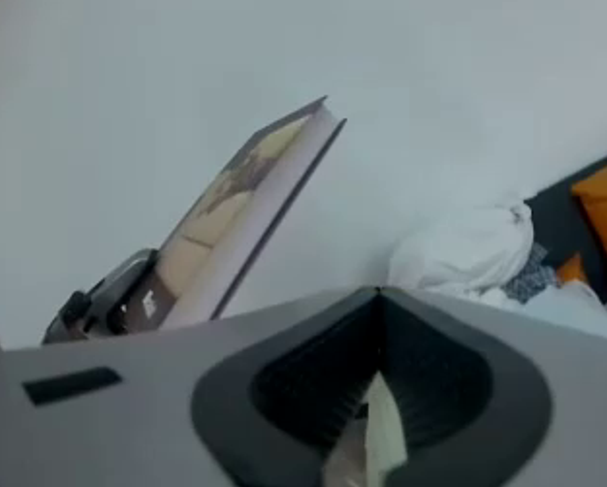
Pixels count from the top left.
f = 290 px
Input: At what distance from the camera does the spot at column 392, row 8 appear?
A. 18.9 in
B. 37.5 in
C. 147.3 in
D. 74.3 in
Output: A.
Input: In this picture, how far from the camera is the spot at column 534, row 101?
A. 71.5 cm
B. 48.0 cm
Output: B.
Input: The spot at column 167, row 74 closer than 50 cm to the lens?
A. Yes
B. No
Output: B.
